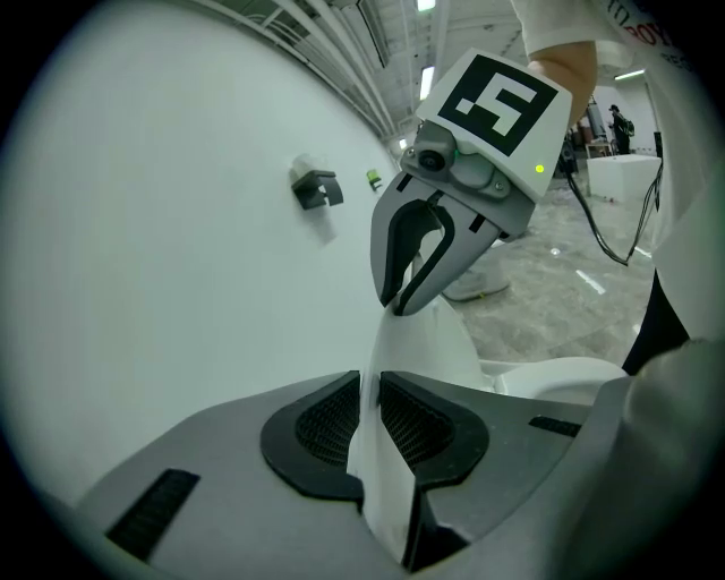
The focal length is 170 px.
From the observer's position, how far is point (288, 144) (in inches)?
21.11

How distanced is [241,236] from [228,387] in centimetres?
31.4

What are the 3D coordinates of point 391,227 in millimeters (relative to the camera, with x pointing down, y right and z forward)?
(-52, 21, 142)

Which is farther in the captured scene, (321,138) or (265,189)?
(321,138)

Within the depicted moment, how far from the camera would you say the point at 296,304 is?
0.428 m

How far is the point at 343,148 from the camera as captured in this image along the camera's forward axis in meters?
1.099

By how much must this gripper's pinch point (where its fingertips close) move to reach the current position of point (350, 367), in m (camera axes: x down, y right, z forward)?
(0.216, -0.063, 0.433)

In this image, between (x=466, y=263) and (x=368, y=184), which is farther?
(x=368, y=184)

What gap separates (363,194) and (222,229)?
1100mm

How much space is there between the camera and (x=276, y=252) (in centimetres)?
41.3

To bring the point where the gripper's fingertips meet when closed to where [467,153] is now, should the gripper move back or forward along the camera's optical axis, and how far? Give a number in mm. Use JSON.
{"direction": "back", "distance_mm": 19}

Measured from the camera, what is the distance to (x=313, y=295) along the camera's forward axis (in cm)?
49.3

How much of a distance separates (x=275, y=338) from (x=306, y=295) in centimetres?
15.5

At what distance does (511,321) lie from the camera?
0.860m

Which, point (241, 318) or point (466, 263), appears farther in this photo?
point (241, 318)

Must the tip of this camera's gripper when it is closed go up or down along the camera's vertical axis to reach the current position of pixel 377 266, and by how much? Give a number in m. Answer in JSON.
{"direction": "up", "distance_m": 0.072}

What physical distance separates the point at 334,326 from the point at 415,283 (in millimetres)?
445

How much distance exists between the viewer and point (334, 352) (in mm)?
500

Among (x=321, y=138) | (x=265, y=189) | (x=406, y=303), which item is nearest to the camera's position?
(x=406, y=303)

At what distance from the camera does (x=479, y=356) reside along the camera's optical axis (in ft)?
2.659

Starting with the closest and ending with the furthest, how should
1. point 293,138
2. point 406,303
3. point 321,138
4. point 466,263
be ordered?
point 466,263, point 406,303, point 293,138, point 321,138

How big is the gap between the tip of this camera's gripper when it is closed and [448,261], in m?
0.090

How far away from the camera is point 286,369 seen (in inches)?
13.54

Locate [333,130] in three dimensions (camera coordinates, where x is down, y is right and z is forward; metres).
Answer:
(-1.205, -0.256, 1.029)

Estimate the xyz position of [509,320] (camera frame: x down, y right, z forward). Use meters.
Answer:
(0.202, 0.881, 0.875)

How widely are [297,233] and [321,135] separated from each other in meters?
0.834

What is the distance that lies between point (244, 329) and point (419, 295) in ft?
1.095
